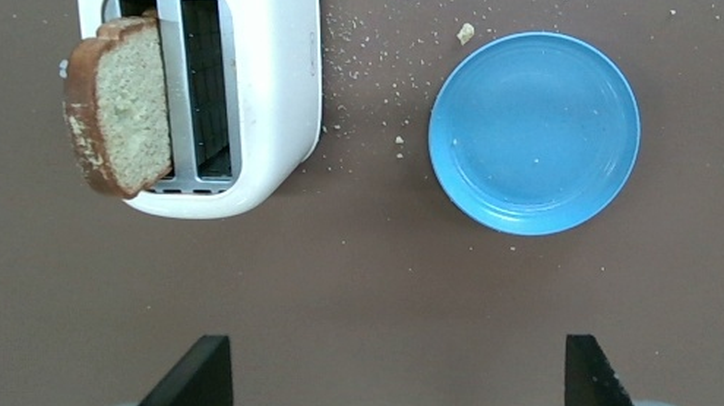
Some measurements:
The left/right displacement of the blue plate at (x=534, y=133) relative to the tool tip is 10.5 cm to the right.
Along where the gripper points, the separation between its tips and the blue plate is 38.8 cm.
